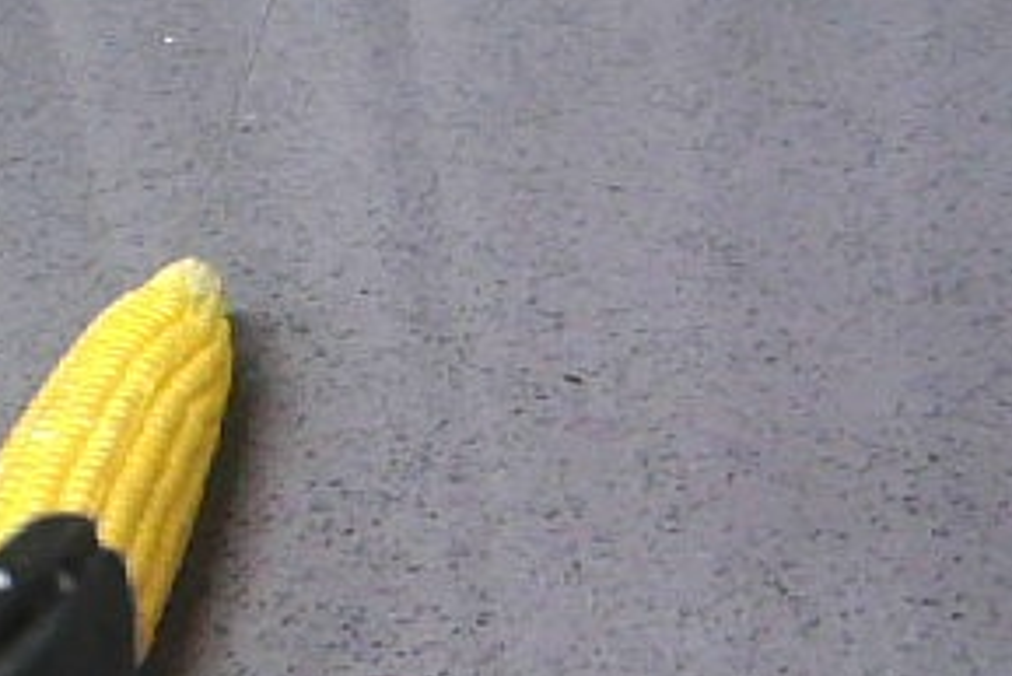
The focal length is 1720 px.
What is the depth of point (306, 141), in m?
0.60
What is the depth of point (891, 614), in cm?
39.7
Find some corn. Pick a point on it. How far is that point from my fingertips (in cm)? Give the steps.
Where the fingertips would meet: pixel (625, 625), depth ≈ 11.7 cm
Corn: pixel (113, 446), depth ≈ 40.1 cm
Ahead = object depth - fingertip depth = 40.1 - 11.7 = 28.4 cm
Right of the fingertips ≈ -11.1 cm
Down from the fingertips ≈ 3.6 cm
Total distance = √(ahead² + right² + down²) = √(28.4² + (-11.1)² + 3.6²) = 30.7 cm
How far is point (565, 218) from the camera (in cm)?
54.7
